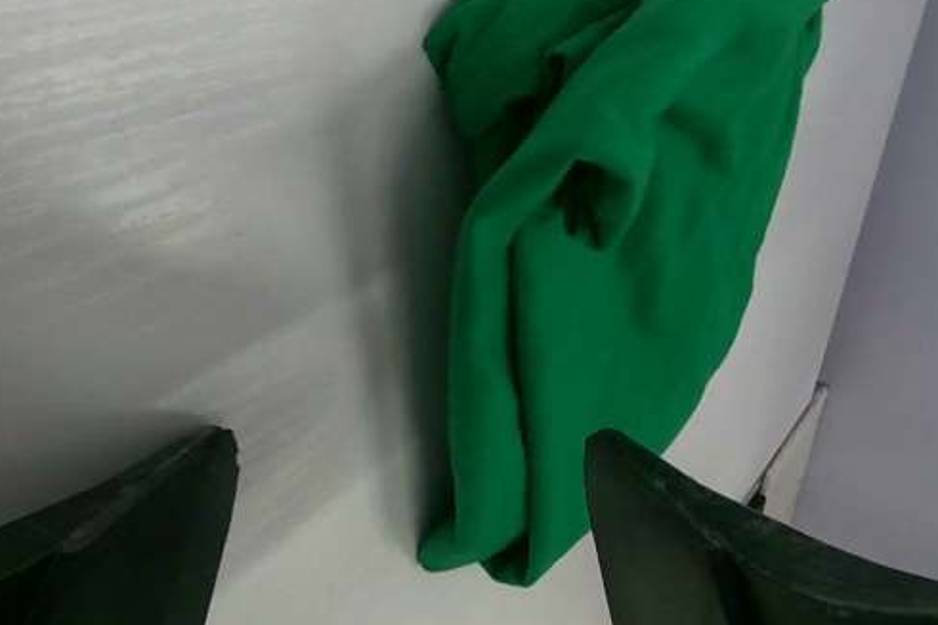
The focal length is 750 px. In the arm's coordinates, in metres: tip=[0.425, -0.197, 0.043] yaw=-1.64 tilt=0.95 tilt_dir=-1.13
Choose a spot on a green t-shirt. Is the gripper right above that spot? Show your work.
Green t-shirt: pixel (621, 224)
Spot straight below the gripper: (310, 386)
Gap right in the picture ≈ 0.045 m
Gap up in the picture ≈ 0.034 m
Picture right, in the arm's axes = (cos(yaw), sin(yaw)) = (cos(-1.64), sin(-1.64)) = (-0.069, -0.998)
Picture up, in the arm's axes = (-sin(yaw), cos(yaw)) = (0.998, -0.069)
Move = gap right × picture right + gap up × picture up = 0.045 × (-0.069, -0.998) + 0.034 × (0.998, -0.069) = (0.031, -0.047) m
Target = tip + move = (0.425, -0.197) + (0.031, -0.047) = (0.456, -0.244) m
Length of the move = √(0.031² + (-0.047)²) = 0.056 m
Lined up (within 0.02 m)? 0.056 ≥ 0.02, so no
